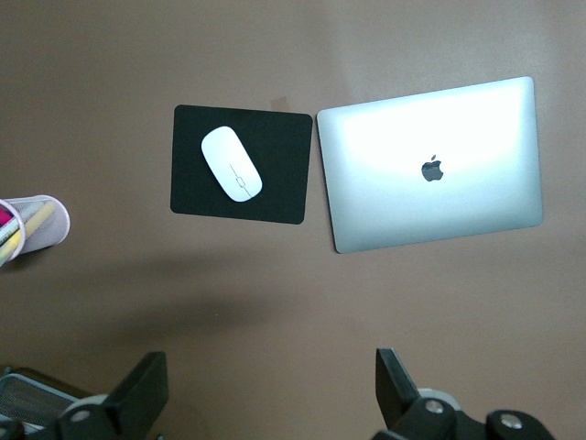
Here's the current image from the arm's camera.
Prompt: Edge to edge, how wide is the laptop lid, in cm? Leave out the unit.
Response: 20.9

Prompt: What's the overall length of the laptop lid, in cm? Leave out the unit.
Response: 30.0

